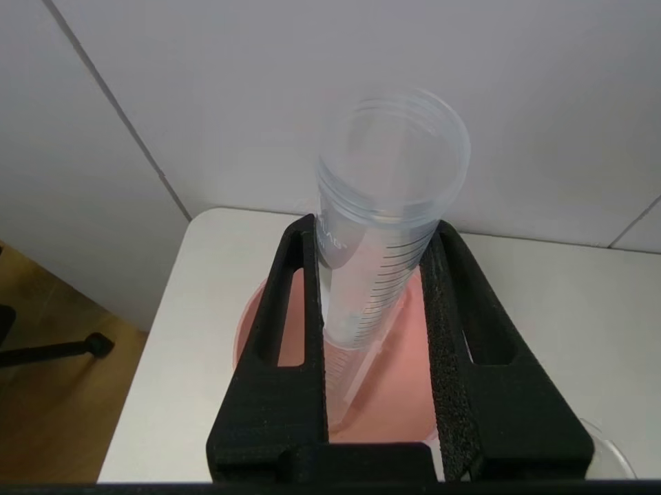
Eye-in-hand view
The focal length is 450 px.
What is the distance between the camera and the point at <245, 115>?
12.3 inches
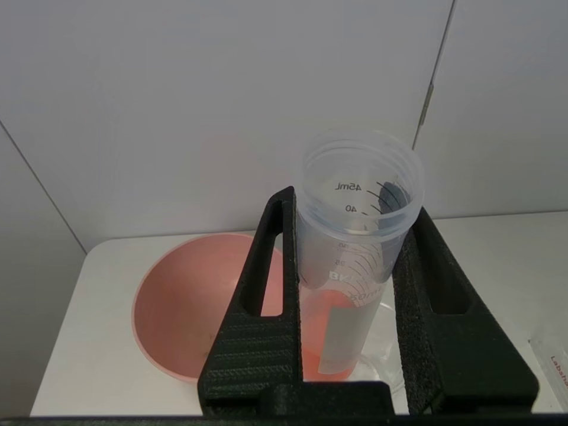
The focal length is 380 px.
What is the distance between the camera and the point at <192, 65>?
13.0 inches
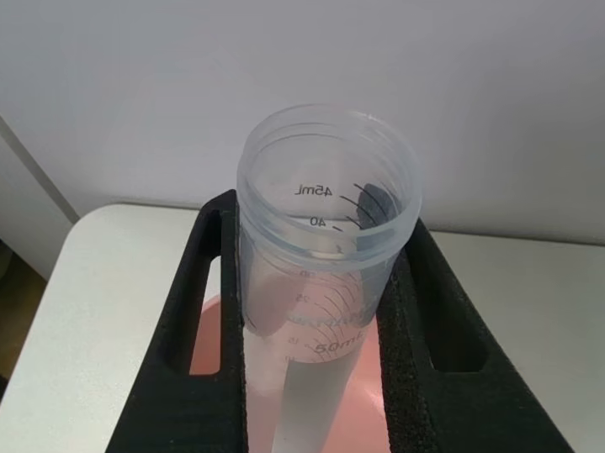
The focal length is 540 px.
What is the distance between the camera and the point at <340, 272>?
3.8 inches
